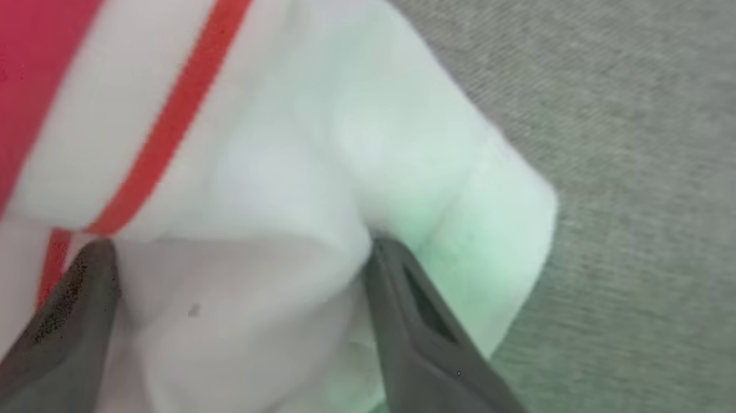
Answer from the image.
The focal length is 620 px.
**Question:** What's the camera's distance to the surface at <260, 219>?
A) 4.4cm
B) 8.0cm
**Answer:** B) 8.0cm

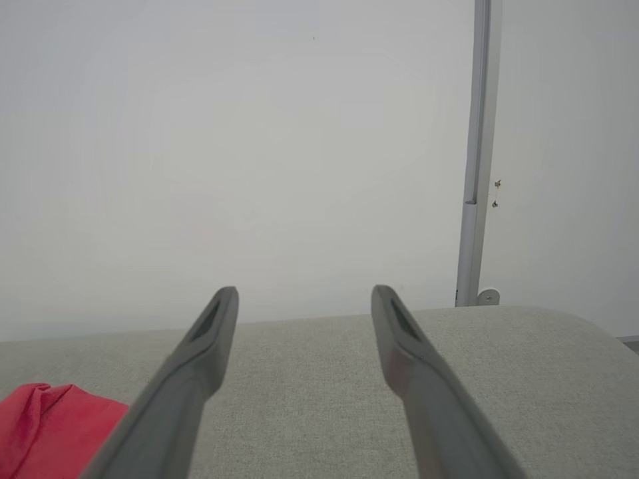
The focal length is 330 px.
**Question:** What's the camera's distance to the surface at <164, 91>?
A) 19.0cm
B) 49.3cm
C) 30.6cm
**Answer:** B) 49.3cm

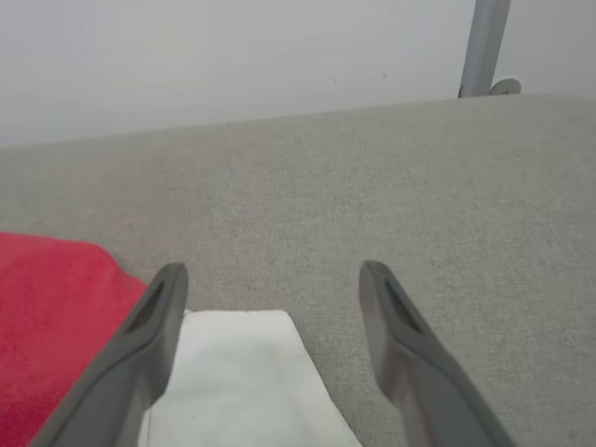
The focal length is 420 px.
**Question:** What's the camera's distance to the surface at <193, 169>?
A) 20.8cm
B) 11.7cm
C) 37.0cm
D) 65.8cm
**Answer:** C) 37.0cm

